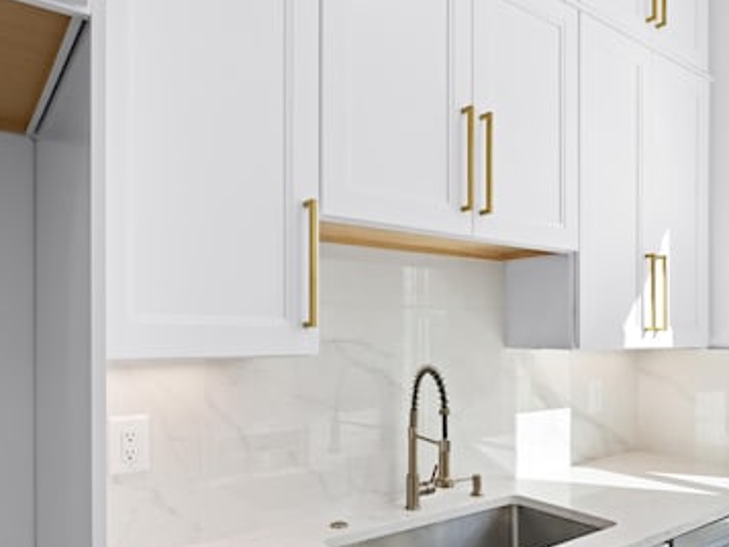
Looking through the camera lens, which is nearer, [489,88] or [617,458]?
[489,88]

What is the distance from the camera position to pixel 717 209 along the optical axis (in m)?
2.34

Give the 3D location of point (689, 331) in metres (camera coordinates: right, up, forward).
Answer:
(1.13, -0.20, 2.20)

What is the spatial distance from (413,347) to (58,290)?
102cm

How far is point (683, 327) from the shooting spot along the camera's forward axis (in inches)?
85.8

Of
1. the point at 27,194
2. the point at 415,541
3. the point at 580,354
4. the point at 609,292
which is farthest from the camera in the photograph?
the point at 580,354

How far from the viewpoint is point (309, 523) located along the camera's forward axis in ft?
5.22

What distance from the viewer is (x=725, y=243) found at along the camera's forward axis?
2308 millimetres

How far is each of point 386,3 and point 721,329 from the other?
66.1 inches

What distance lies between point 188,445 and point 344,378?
43 centimetres

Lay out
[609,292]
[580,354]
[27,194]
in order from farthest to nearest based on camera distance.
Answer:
[580,354] > [609,292] > [27,194]

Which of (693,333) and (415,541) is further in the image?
(693,333)

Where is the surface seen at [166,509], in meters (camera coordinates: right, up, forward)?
(-0.43, -0.52, 1.45)

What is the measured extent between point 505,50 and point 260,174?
0.80 metres

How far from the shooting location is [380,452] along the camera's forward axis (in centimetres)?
179

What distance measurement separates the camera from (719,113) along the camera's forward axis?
2.37 meters

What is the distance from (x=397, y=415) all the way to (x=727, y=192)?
1.48 metres

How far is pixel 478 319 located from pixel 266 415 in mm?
756

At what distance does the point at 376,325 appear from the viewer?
180 cm

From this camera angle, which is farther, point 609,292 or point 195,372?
point 609,292

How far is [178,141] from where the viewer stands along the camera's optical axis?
118cm

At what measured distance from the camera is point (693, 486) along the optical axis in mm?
1912

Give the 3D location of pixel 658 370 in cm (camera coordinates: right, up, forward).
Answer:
(114, -38, 245)
